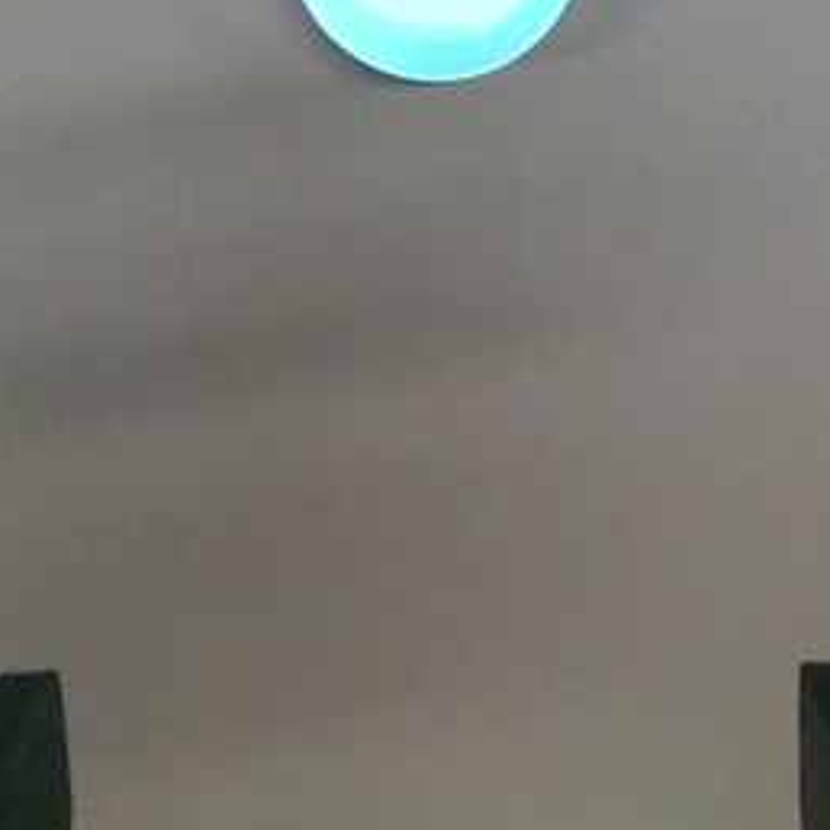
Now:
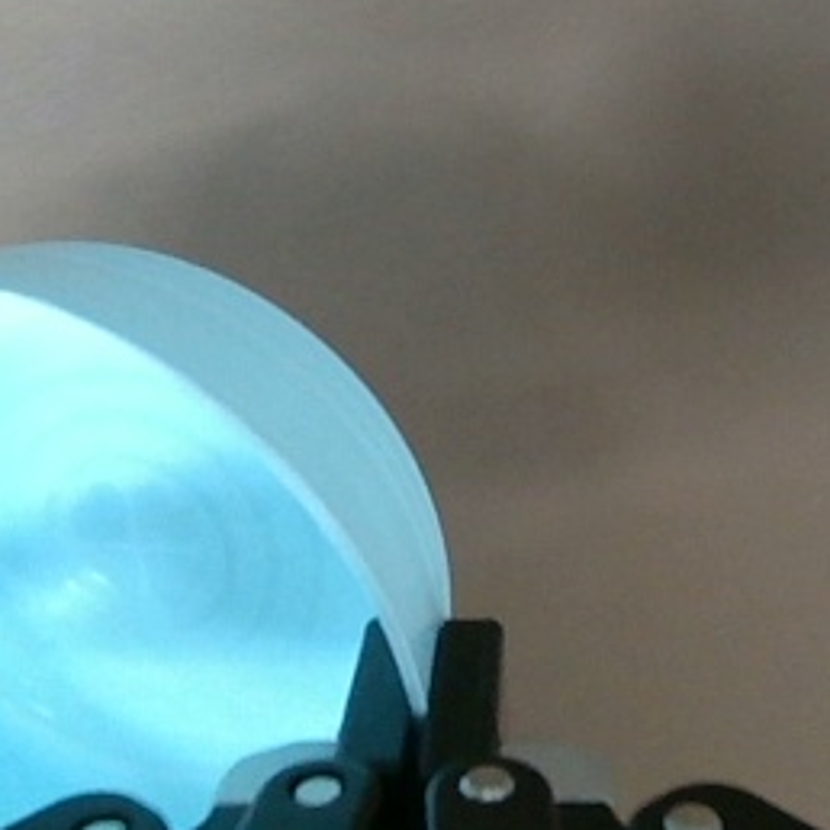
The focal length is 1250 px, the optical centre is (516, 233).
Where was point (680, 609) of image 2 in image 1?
[183, 129]
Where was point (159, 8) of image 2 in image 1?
out of view
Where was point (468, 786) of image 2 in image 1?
on the gripper
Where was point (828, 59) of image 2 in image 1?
out of view
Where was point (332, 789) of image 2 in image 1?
on the gripper
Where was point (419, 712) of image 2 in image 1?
on the gripper
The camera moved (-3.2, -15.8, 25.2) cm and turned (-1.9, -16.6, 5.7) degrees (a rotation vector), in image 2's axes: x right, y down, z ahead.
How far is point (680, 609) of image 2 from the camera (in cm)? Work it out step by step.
Same point in image 1: (183, 129)
Lens distortion: small
With the camera's turn undone = (183, 129) rotated by (1.9, 16.6, -5.7) degrees = (541, 106)
Parallax in y = 106 - 609 = -503 px
Pixels from centre = 106 - 233 = -127 px
Depth = (focal length * move down - pixels from centre * move ahead) / parallax = (1250 * (-15.8) - (-127) * 25.2) / (-503) = (-19750 - (-3200.4)) / (-503) = -16549.6 / (-503) = 32.9 cm
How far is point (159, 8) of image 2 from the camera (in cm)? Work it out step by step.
Same point in image 1: out of view, so can't triangulate
Depth: about 31.0 cm
